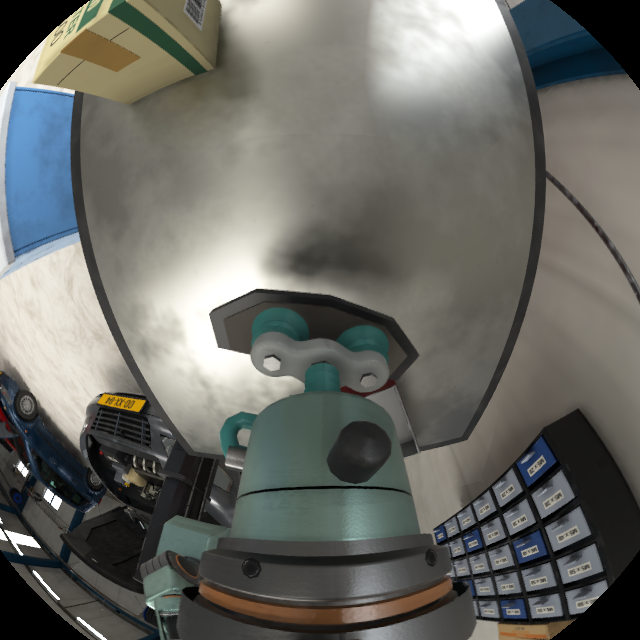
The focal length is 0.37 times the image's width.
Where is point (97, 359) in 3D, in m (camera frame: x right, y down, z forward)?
(-2.064, 0.366, 1.495)

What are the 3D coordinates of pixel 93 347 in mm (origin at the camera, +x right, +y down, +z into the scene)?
(-2030, 246, 1430)

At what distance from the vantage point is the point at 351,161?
5.59 inches

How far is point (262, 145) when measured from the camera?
0.135 metres

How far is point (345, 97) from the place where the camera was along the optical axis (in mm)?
117

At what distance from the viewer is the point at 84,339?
1390mm

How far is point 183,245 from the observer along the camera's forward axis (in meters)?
0.168

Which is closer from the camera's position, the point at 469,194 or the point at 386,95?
the point at 386,95

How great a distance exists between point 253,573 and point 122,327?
0.932 ft

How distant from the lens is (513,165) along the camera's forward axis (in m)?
0.130

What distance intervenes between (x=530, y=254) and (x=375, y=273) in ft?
0.578

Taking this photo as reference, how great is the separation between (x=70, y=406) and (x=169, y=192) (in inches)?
171.87

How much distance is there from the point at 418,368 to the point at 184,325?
0.241m

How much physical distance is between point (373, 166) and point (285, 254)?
0.094 metres

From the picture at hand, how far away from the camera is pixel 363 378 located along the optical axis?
0.112 m

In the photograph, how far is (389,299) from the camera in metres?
0.195

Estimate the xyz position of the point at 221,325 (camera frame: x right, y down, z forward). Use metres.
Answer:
(-0.057, 0.003, 0.130)

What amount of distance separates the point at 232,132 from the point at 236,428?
0.186 metres

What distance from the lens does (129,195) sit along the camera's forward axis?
0.463 ft

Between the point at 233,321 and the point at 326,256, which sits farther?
the point at 326,256

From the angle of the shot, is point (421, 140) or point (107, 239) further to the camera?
point (107, 239)
